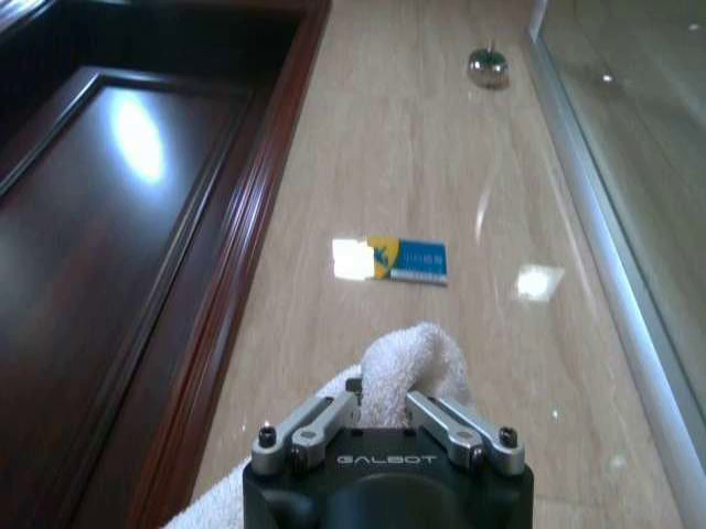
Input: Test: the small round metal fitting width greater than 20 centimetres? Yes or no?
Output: no
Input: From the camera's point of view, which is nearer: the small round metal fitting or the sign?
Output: the sign
